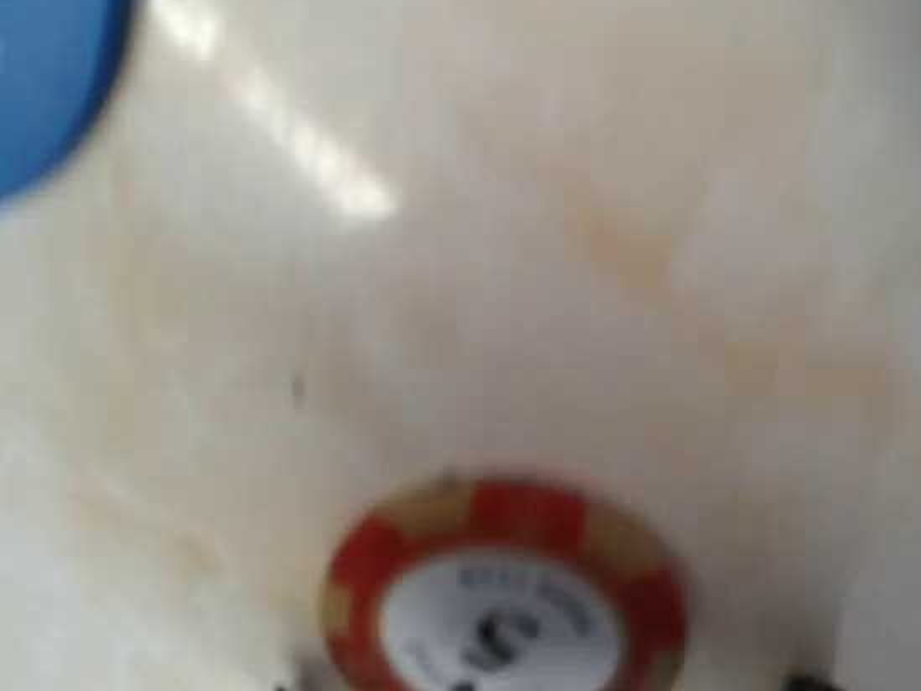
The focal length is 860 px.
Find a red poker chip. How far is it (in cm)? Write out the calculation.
Location: (482, 582)
Endpoints: (324, 584), (676, 584)
Size in the image = 676 - 324 = 352 px
Real size ≈ 3.8 cm
Depth = focal length · real size / size in the image = 860 · 3.8 / 352 = 9.3 cm
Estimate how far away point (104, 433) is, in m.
0.084
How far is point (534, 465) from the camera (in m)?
0.081
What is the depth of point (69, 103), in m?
0.068
